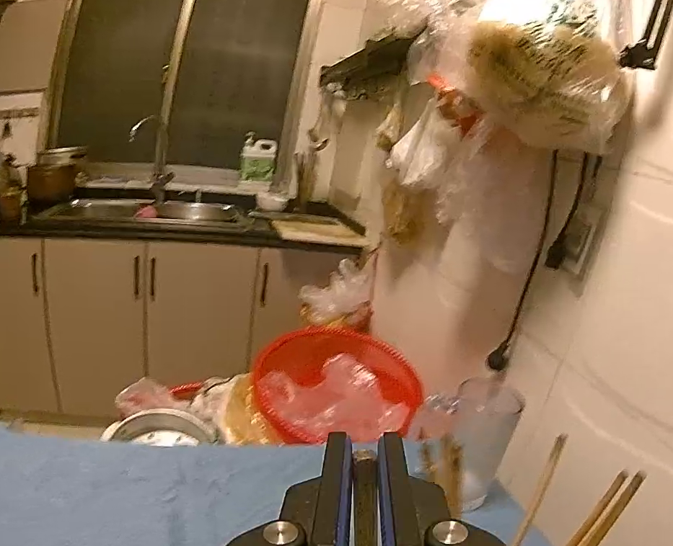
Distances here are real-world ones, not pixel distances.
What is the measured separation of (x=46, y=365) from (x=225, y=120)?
1.240 meters

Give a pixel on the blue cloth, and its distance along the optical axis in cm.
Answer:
(81, 535), 32.7 cm

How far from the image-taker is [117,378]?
139.7cm

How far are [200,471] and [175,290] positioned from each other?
98.5 centimetres

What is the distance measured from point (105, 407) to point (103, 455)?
1150 mm

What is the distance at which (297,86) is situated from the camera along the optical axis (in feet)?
6.015

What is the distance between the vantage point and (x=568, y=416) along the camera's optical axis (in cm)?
55.9

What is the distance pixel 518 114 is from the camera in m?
0.523

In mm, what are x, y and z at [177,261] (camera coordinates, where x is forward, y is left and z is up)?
(1337, 501, 46)

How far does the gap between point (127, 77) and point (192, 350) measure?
1231 mm

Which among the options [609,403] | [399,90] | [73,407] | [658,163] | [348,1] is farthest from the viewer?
[348,1]

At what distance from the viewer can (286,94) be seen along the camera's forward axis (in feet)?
6.185

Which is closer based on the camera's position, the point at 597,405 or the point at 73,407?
the point at 597,405

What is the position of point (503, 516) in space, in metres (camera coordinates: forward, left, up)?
(0.456, -0.205, -0.296)

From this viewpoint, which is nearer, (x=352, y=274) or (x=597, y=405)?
(x=597, y=405)

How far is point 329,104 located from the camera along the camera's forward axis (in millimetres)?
1804

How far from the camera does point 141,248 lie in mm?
1294

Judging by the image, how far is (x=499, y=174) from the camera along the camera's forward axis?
25.39 inches
